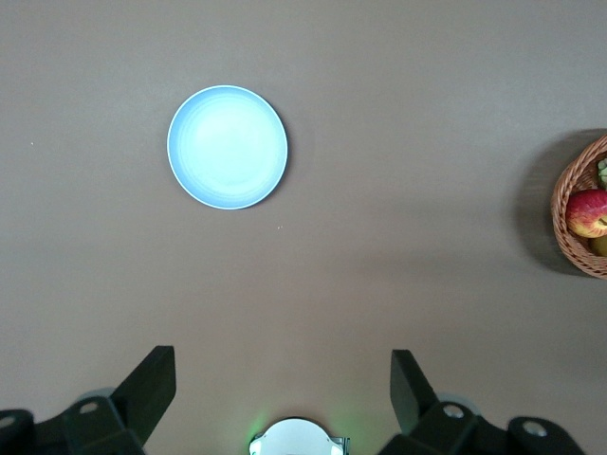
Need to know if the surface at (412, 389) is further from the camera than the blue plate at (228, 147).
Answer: No.
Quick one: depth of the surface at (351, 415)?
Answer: Around 72.4 cm.
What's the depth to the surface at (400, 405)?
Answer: Around 13.6 cm.
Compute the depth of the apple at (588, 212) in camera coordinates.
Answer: Around 54.9 cm.
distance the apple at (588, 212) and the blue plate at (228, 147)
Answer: Around 57.2 cm.
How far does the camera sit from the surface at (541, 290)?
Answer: Around 65.5 cm.
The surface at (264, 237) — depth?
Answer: Around 65.4 cm.
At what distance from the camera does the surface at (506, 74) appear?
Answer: Around 58.2 cm.
